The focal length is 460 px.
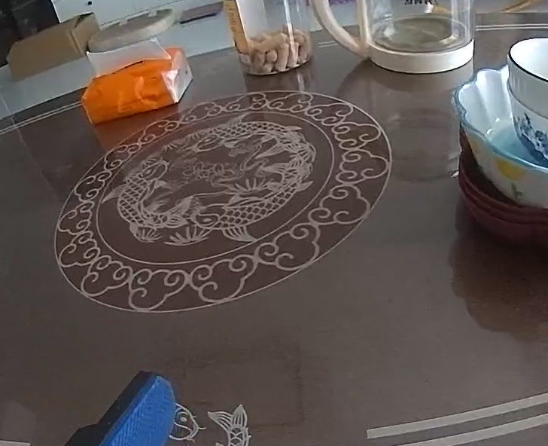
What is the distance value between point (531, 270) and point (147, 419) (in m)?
0.291

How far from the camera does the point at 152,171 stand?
50.4cm

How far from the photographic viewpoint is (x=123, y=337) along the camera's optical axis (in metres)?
0.345

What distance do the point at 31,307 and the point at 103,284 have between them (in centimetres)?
8.5

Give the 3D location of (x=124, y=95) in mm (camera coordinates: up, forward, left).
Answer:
(174, 603, 211)

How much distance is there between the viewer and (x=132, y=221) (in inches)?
17.64

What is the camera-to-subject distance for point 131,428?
9.4cm

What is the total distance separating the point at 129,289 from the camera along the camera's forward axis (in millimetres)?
381

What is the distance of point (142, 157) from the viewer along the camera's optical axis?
0.534 m

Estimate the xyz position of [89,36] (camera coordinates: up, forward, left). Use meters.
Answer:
(1.217, 2.736, 1.270)

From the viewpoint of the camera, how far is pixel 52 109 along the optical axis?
0.742 m

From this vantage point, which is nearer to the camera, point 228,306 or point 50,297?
point 228,306

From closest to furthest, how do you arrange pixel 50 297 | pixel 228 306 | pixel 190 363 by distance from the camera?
pixel 190 363 < pixel 228 306 < pixel 50 297

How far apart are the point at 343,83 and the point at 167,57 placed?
0.800ft

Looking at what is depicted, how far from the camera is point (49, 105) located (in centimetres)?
76.2

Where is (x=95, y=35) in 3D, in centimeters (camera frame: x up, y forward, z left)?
(123.4, 276.3, 123.2)

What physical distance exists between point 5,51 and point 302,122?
348.3 centimetres

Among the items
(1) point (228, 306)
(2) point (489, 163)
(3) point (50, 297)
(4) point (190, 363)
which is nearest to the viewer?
(2) point (489, 163)

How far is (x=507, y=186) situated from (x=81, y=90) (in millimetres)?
740

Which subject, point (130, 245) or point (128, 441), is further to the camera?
point (130, 245)

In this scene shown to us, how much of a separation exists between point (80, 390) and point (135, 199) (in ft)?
0.708

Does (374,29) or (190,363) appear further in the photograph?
(374,29)

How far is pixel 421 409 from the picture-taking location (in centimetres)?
24.9
